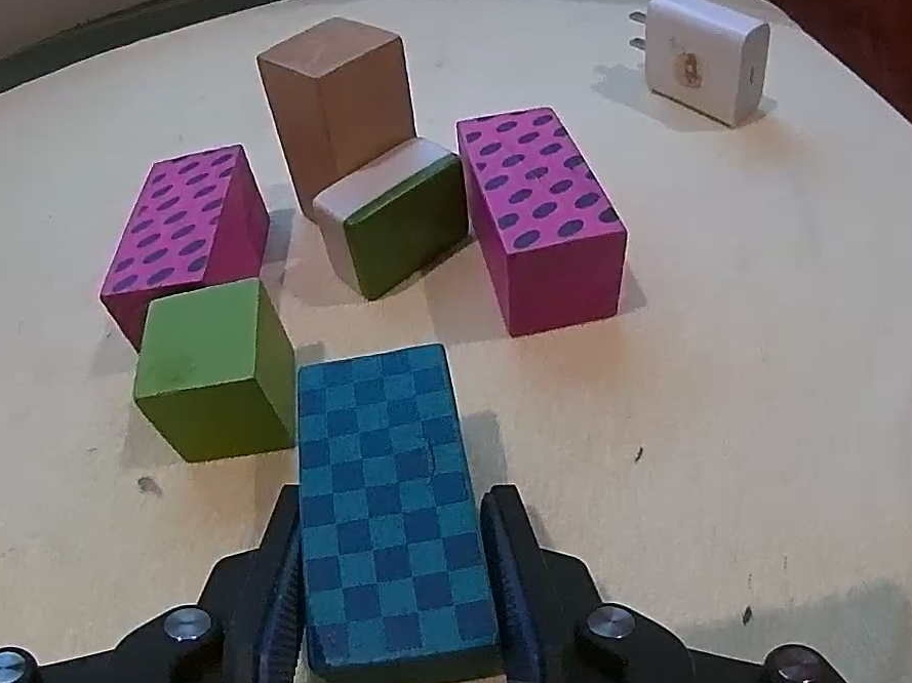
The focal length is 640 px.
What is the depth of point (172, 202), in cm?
16.7
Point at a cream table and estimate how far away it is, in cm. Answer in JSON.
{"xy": [813, 387], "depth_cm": 13.3}
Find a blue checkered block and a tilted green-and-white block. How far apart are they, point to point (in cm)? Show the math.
Blue checkered block: at (392, 510), depth ≈ 10.3 cm
Tilted green-and-white block: at (395, 217), depth ≈ 16.2 cm
Offset in the image plane ≈ 6.0 cm
Depth offset = 16.2 − 10.3 = 5.9 cm
Straight-line distance = √(offset in the image plane² + depth offset²) = √(6.0² + 5.9²) = 8.4 cm
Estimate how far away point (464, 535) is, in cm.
9.9
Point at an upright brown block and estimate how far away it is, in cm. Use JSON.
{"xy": [334, 107], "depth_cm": 15.2}
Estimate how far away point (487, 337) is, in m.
0.159
